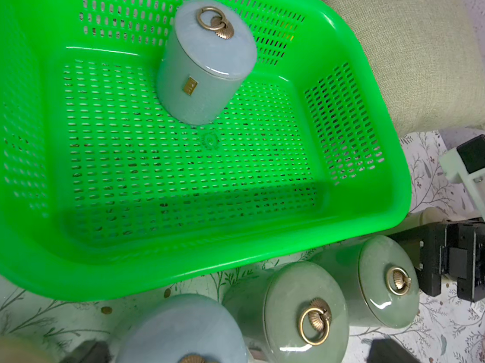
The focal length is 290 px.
> i want the tea canister @ (206, 64) where the basket @ (166, 268) is. how far left/right, up/down and forward/back in camera terms?
left: 0.012 m, down: 0.141 m and back: 0.076 m
> Quick check: is the tea canister more than 0.035 m wide? Reply YES or NO.
YES
